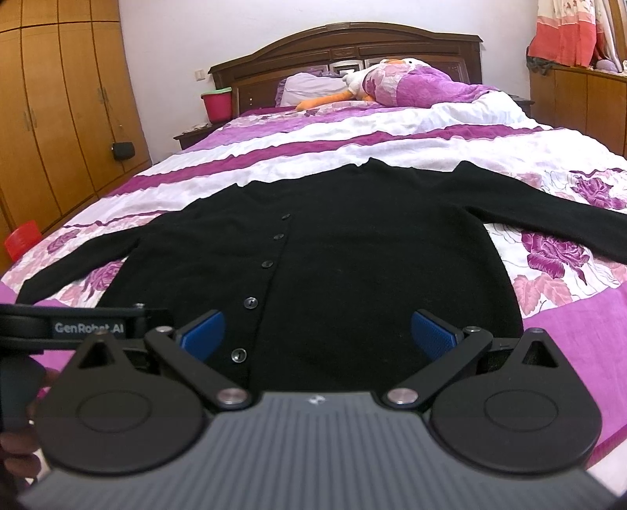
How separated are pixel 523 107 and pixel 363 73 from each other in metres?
1.264

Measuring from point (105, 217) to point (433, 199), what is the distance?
71.7 cm

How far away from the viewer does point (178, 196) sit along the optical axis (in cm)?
56.1

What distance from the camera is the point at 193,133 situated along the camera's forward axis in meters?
1.931

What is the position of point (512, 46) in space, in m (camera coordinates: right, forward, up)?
(1.556, 1.535, 1.564)

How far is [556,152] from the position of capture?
0.417m

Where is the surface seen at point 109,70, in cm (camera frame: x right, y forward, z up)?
(-187.0, 176.8, 154.7)

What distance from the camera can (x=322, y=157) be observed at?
1.863ft

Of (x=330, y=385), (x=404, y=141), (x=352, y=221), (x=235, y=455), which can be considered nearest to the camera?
(x=235, y=455)

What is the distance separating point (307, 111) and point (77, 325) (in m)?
1.520

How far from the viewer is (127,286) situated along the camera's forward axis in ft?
0.973

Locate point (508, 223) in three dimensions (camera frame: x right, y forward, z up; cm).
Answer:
(21.5, 28.0, 2.2)

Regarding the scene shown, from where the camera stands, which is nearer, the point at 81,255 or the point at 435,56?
the point at 81,255

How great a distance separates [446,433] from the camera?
42 mm

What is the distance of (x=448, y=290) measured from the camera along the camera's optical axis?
0.224 metres

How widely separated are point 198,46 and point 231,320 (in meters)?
2.567

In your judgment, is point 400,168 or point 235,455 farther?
point 400,168

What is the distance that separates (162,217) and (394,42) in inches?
81.76

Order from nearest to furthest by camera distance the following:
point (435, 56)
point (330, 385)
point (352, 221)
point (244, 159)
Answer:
point (330, 385) → point (352, 221) → point (244, 159) → point (435, 56)

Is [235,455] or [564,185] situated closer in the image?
[235,455]

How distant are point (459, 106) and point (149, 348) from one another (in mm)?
952

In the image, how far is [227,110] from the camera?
6.568ft

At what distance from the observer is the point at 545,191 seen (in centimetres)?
34.0
